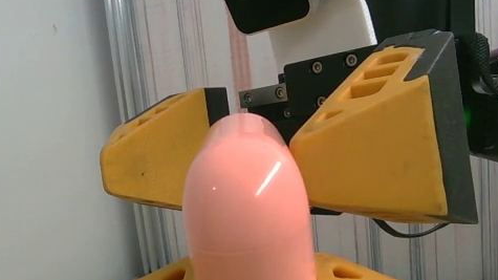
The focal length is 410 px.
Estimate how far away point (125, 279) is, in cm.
92.6
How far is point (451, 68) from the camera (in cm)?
11.7
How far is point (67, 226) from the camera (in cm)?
77.4
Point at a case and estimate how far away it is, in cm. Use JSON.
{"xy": [251, 243], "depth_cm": 6.0}
